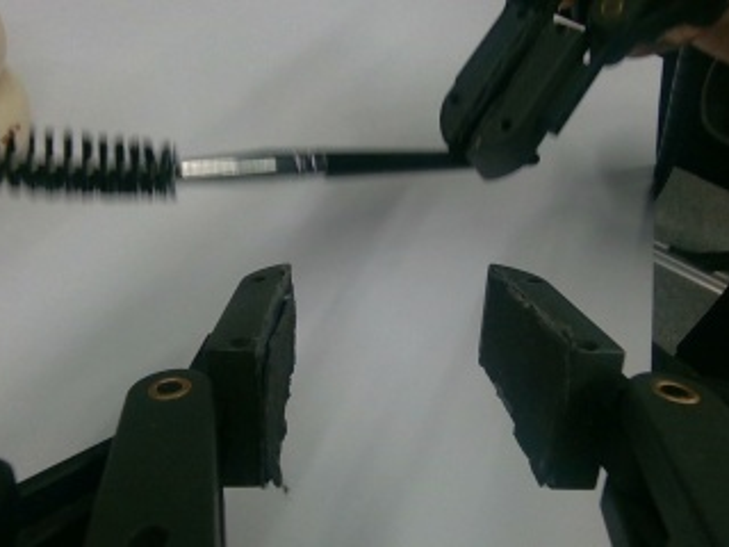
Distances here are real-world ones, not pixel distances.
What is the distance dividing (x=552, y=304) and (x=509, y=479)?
0.399 feet

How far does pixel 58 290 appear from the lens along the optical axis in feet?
0.601

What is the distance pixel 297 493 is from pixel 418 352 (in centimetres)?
7.5

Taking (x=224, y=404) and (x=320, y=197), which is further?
(x=320, y=197)

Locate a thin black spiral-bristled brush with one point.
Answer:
(206, 167)

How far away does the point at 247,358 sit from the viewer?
7.1cm

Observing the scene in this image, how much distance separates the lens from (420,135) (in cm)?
29.8

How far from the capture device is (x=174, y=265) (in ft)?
0.664

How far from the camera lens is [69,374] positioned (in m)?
0.166

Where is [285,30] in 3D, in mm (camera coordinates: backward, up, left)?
(-333, 165, 54)

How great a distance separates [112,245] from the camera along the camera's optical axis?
0.659 ft

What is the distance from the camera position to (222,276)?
20.5 cm

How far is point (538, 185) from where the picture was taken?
0.297 meters

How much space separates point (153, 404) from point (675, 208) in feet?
4.505

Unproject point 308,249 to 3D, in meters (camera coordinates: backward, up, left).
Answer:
(-0.225, 0.011, 0.026)

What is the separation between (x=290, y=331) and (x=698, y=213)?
137.2 centimetres

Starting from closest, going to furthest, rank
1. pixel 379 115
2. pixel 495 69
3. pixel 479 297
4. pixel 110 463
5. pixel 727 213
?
pixel 110 463
pixel 495 69
pixel 479 297
pixel 379 115
pixel 727 213

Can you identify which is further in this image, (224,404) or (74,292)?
(74,292)
